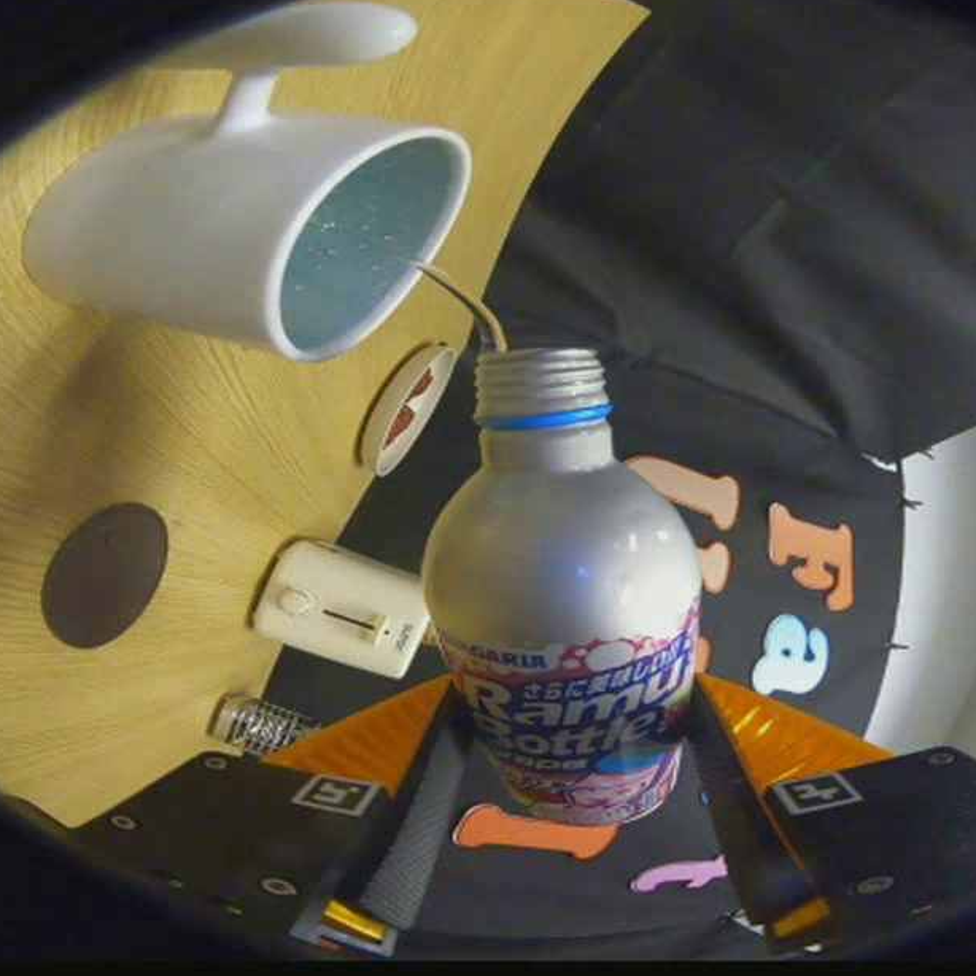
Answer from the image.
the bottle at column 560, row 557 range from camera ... 96mm
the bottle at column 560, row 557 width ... 59mm
